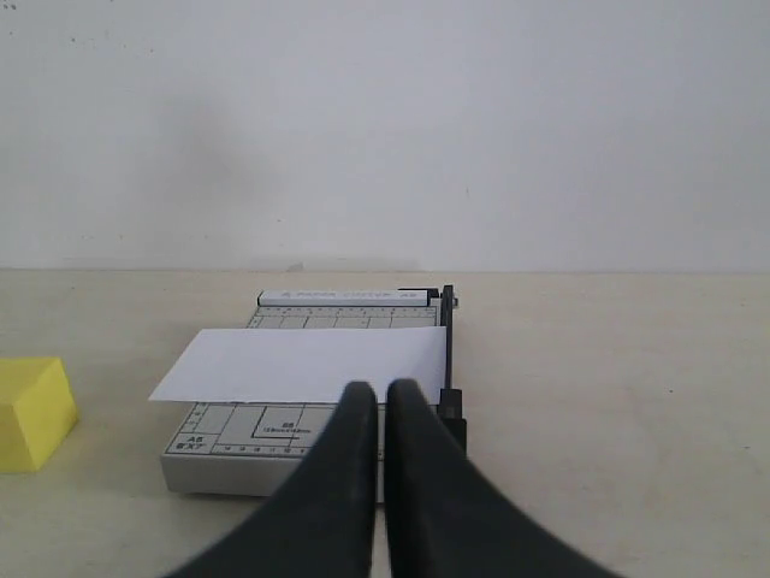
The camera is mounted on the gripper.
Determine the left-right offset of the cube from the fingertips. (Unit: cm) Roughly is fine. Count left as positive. +24
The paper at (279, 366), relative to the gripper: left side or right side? left
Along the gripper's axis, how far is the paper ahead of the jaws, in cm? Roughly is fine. 31
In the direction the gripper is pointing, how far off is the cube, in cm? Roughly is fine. 27
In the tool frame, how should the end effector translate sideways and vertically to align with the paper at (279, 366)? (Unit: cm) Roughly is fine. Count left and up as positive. +8, -17
